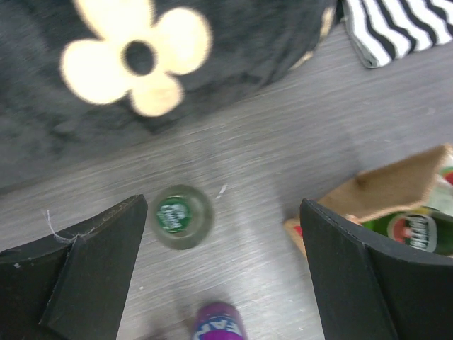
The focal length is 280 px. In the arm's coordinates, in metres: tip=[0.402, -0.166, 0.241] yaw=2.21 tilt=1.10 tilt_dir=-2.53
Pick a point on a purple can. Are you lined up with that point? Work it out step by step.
Purple can: at (219, 321)
Spot straight below the gripper: (215, 221)
Gap right in the image ≈ 0.005 m
Gap up in the image ≈ -0.104 m
Image right, in the arm's axes = (cos(yaw), sin(yaw)) = (cos(2.21), sin(2.21)) = (-0.597, 0.803)
Image up, in the arm's axes = (-sin(yaw), cos(yaw)) = (-0.803, -0.597)
Move = gap right × image right + gap up × image up = 0.005 × (-0.597, 0.803) + (-0.104) × (-0.803, -0.597) = (0.081, 0.066) m
Target = tip + move = (0.402, -0.166) + (0.081, 0.066) = (0.483, -0.100) m
Distance to move = √(0.081² + 0.066²) = 0.104 m
Lined up (within 0.02 m)? 0.104 ≥ 0.02, so no
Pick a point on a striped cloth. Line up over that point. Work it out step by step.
Striped cloth: at (387, 30)
Spot straight below the gripper: (215, 221)
Gap right in the image ≈ 0.261 m
Gap up in the image ≈ 0.291 m
Image right, in the arm's axes = (cos(yaw), sin(yaw)) = (cos(2.21), sin(2.21)) = (-0.597, 0.803)
Image up, in the arm's axes = (-sin(yaw), cos(yaw)) = (-0.803, -0.597)
Move = gap right × image right + gap up × image up = 0.261 × (-0.597, 0.803) + 0.291 × (-0.803, -0.597) = (-0.389, 0.036) m
Target = tip + move = (0.402, -0.166) + (-0.389, 0.036) = (0.013, -0.130) m
Distance to move = √((-0.389)² + 0.036²) = 0.391 m
Lined up before the move (within 0.02 m)? 0.391 ≥ 0.02, so no
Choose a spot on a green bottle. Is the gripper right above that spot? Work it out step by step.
Green bottle: at (423, 228)
Spot straight below the gripper: (215, 221)
Gap right in the image ≈ 0.187 m
Gap up in the image ≈ -0.012 m
Image right, in the arm's axes = (cos(yaw), sin(yaw)) = (cos(2.21), sin(2.21)) = (-0.597, 0.803)
Image up, in the arm's axes = (-sin(yaw), cos(yaw)) = (-0.803, -0.597)
Move = gap right × image right + gap up × image up = 0.187 × (-0.597, 0.803) + (-0.012) × (-0.803, -0.597) = (-0.102, 0.157) m
Target = tip + move = (0.402, -0.166) + (-0.102, 0.157) = (0.300, -0.009) m
Distance to move = √((-0.102)² + 0.157²) = 0.187 m
Lined up (within 0.02 m)? 0.187 ≥ 0.02, so no
